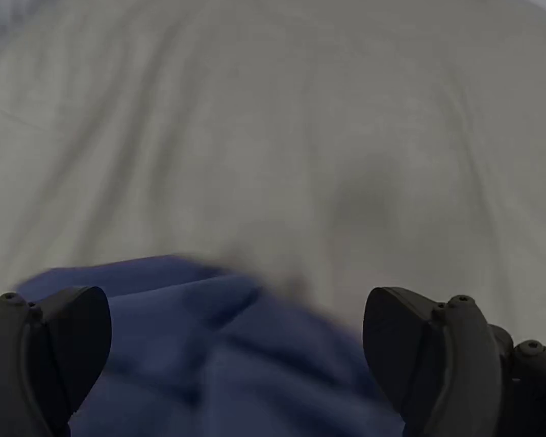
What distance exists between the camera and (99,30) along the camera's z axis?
0.329 meters

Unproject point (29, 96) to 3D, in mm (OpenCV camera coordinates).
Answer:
(-330, -150, 272)

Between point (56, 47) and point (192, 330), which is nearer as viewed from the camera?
point (192, 330)

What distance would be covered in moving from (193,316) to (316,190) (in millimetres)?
118

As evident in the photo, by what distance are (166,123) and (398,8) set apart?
370mm

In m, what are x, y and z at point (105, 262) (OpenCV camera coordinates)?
(-0.118, 0.036, 0.186)

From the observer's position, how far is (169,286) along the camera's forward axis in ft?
0.573

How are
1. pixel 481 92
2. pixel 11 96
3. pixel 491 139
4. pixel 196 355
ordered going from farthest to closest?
pixel 11 96 → pixel 481 92 → pixel 491 139 → pixel 196 355

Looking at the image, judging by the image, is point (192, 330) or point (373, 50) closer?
point (192, 330)

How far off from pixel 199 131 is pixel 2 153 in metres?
0.252

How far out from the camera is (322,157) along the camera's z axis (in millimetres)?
218

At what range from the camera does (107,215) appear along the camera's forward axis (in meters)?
0.200

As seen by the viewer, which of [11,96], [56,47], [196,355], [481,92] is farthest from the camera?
[56,47]

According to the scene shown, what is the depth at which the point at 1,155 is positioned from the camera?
23.1 cm

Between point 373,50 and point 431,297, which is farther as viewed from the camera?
point 373,50

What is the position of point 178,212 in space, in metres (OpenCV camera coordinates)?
(-0.068, -0.003, 0.202)

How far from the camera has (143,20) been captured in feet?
1.078

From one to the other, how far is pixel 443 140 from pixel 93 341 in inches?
10.86

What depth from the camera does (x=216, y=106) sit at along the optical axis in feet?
0.799

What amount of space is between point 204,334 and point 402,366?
0.120m

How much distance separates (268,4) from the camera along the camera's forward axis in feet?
1.091

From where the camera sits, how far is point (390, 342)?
91mm

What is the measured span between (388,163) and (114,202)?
217 millimetres
